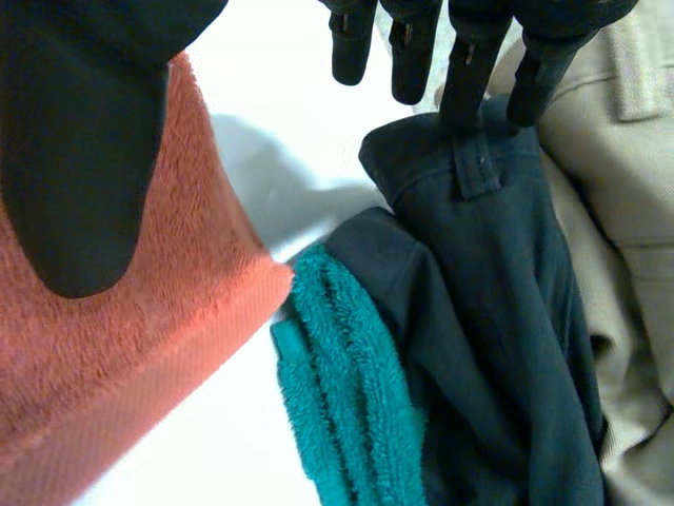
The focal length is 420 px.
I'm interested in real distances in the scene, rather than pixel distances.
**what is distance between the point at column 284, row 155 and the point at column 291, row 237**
around 5.1 cm

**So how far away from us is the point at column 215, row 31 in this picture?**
around 22.4 cm

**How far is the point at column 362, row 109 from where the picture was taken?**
around 36.8 cm

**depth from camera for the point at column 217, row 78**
around 21.3 cm

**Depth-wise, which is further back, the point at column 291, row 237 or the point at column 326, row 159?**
the point at column 326, row 159

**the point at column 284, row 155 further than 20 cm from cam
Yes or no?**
yes

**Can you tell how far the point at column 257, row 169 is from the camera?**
around 22.0 cm

